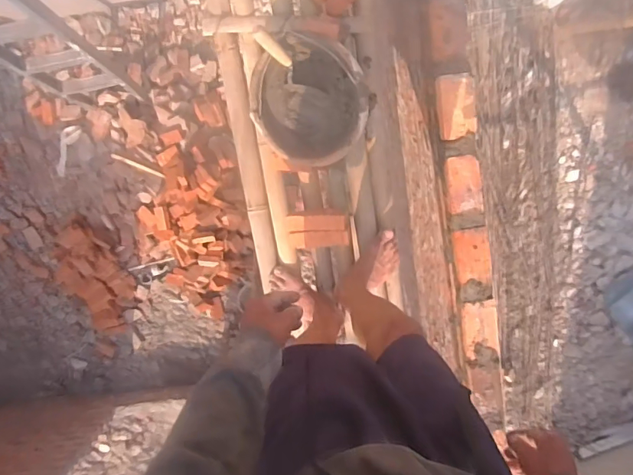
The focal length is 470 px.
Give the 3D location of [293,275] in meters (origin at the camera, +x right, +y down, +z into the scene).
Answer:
(-0.063, 0.104, 1.299)

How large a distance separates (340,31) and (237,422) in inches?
35.86

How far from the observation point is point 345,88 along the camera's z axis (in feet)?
3.520

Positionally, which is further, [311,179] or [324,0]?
[311,179]

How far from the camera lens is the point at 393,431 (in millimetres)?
620

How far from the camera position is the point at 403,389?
690 millimetres

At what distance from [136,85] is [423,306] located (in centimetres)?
201.8

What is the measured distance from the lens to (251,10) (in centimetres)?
114.5

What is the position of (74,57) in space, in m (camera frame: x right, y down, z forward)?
(-1.161, -0.867, 2.211)

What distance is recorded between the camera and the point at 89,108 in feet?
8.544

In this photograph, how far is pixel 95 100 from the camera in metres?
2.579

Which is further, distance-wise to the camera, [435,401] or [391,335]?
[391,335]

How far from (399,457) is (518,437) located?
301mm

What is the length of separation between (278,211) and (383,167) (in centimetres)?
30.9

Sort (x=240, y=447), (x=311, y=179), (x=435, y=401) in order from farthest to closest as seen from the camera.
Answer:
(x=311, y=179) → (x=435, y=401) → (x=240, y=447)

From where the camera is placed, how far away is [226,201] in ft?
9.321

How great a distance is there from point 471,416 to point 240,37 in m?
0.986

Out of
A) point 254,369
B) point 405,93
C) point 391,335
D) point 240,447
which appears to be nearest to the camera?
point 240,447

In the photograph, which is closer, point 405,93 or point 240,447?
point 240,447

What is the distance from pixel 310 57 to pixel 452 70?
0.346 meters

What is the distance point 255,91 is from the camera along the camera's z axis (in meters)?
1.046

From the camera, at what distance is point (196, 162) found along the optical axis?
275.1 cm

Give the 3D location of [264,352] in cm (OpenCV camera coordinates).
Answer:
(-6.4, 14.2, 58.1)
